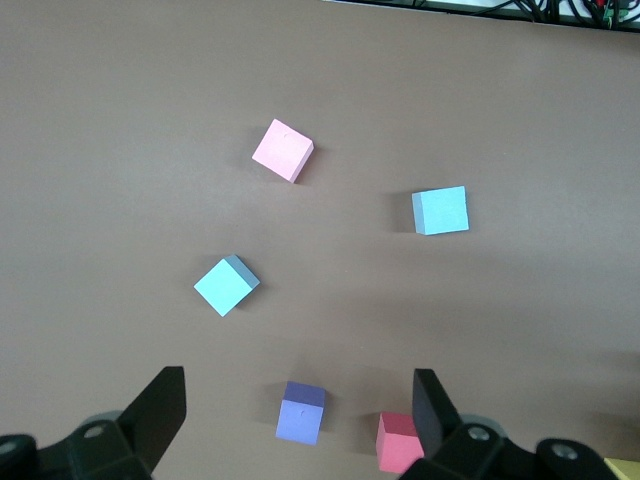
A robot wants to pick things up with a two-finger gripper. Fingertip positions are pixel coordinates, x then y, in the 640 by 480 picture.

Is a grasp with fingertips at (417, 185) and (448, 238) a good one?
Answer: Yes

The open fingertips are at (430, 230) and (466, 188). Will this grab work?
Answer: No

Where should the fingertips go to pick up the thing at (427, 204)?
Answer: [[423, 185], [456, 235]]

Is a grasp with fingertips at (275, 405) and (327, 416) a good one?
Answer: Yes

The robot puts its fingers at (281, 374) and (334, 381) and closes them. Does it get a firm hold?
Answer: No

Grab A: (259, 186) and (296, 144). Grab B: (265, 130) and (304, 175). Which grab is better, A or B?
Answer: B

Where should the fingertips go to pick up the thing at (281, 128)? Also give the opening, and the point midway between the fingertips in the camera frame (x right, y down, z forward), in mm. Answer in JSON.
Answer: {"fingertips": [[260, 138], [309, 167]], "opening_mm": 82, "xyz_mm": [-55, -131, 557]}

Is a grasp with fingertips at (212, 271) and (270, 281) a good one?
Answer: No

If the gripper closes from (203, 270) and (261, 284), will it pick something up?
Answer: Yes

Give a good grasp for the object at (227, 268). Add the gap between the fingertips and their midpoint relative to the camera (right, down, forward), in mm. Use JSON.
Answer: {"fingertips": [[204, 269], [260, 291]], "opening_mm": 88, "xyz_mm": [-134, 53, 573]}

